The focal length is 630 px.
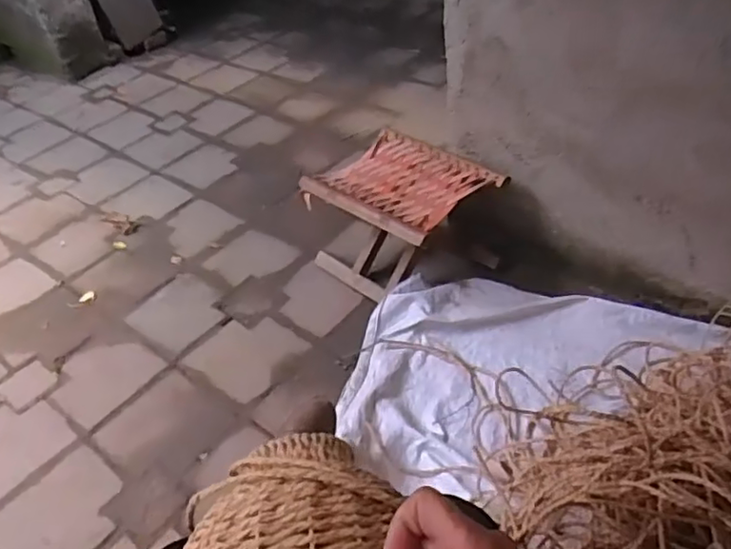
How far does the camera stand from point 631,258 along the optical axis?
4.018 ft

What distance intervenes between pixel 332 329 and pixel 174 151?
0.953m

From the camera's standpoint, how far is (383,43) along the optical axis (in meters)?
2.387

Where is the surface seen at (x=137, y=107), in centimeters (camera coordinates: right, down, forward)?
(-78.1, -57.1, 216.3)

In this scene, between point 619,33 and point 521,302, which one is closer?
point 619,33

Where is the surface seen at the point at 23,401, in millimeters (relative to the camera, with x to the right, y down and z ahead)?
(-657, 245, 1217)

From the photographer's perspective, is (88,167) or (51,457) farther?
(88,167)

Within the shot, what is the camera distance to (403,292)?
1277 mm

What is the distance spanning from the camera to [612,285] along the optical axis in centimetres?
128.1

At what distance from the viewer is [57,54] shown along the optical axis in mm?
2338

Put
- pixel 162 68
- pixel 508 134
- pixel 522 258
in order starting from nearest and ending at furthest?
1. pixel 508 134
2. pixel 522 258
3. pixel 162 68

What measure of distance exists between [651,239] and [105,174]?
1485mm

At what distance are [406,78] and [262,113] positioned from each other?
0.513 m

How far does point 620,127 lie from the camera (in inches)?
42.23

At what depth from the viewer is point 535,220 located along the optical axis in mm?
1306

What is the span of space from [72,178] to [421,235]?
122.1cm

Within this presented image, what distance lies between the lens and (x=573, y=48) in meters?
1.028

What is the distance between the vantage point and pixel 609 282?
1.279 meters

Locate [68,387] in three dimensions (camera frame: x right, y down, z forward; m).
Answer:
(-0.581, 0.221, 1.238)

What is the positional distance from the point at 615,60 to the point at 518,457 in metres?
0.646

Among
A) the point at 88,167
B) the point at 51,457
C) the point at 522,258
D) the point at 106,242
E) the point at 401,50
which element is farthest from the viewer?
the point at 401,50

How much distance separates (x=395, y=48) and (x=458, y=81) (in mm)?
1168
